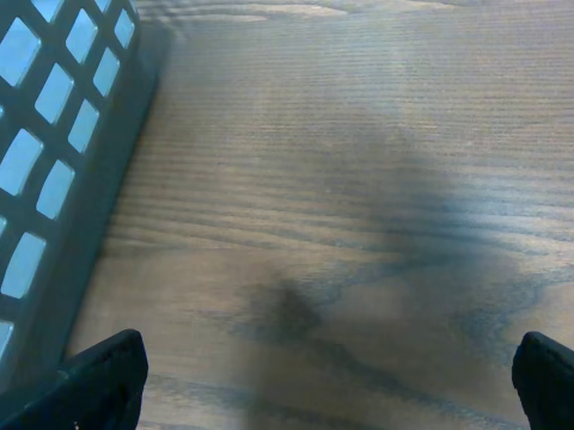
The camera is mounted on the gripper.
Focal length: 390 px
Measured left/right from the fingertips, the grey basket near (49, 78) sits 11.7 cm left.
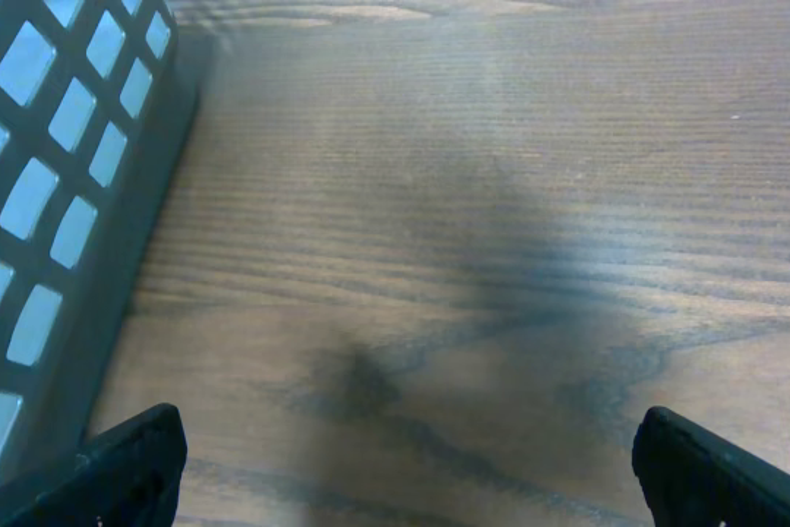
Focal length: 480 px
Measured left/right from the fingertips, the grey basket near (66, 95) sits 11.7 cm left.
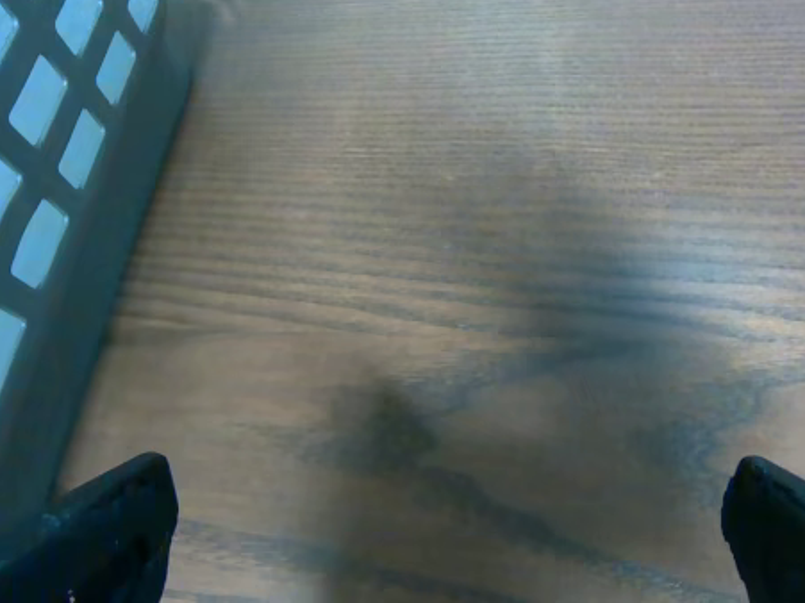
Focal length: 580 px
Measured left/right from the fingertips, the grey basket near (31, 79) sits 11.7 cm left.
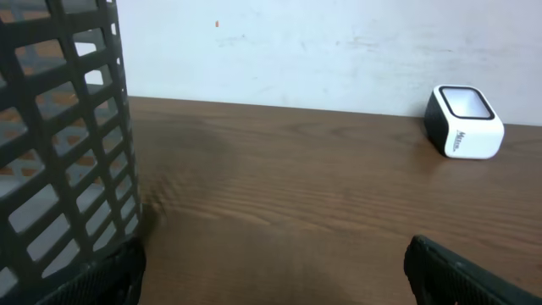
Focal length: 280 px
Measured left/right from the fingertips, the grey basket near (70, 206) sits 11.8 cm left.
